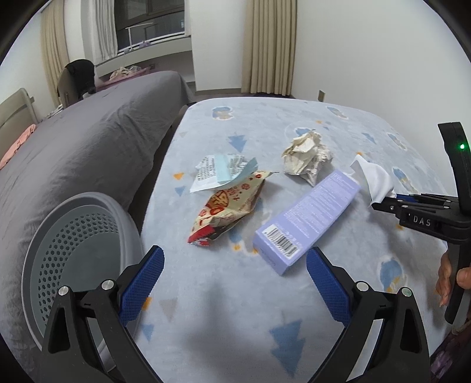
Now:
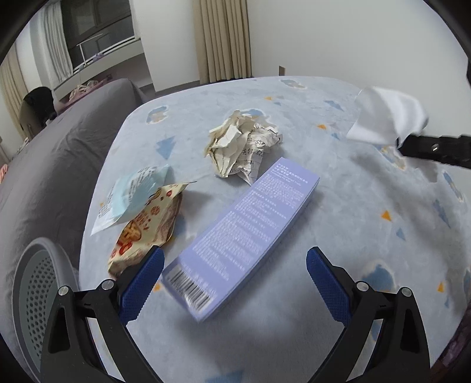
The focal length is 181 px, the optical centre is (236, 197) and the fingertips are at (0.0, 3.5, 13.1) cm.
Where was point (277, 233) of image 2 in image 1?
[336, 215]
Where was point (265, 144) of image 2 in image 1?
[326, 157]
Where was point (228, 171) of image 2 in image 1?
[300, 171]
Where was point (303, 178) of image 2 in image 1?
[351, 186]
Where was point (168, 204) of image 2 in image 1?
[258, 183]
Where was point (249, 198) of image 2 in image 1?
[318, 190]
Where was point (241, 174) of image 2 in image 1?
[306, 176]
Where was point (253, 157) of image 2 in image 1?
[318, 165]
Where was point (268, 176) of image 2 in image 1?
[329, 179]
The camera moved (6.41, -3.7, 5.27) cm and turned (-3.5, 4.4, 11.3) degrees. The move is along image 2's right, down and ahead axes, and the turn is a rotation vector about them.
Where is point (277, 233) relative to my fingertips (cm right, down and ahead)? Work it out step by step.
In image 1: (336, 215)
Lens distortion: large, but it mostly cancels out here
Without the rotation = (336, 215) rotated by (3.5, -4.4, -11.3) degrees = (319, 186)
Shift in y = 186 - 233 = -47 px
Pixels from centre = 186 - 197 = -11 px
Depth = (focal length · move down - pixels from centre · move ahead) / shift = (181 · (-3.7) - (-11) · 5.27) / (-47) = (-669.7 - (-57.97)) / (-47) = -611.73 / (-47) = 13.0 cm
Right of the camera ≈ 3.1 cm
Down from the camera ≈ 2.7 cm
From the fingertips = (right, down, depth) - fingertips = (3.1, 2.7, 13.0) - (0.0, 3.5, 13.1) = (3.1, -0.8, -0.1) cm
Between the fingers? maybe
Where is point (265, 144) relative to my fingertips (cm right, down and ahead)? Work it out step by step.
In image 1: (326, 157)
Lens distortion: too large to triangulate
Depth by eye ≈ 17.5 cm
Right of the camera ≈ 2.9 cm
Down from the camera ≈ -5.3 cm
From the fingertips = (right, down, depth) - fingertips = (2.9, -5.3, 17.5) - (0.0, 3.5, 13.1) = (2.9, -8.8, 4.4) cm
Between the fingers? no
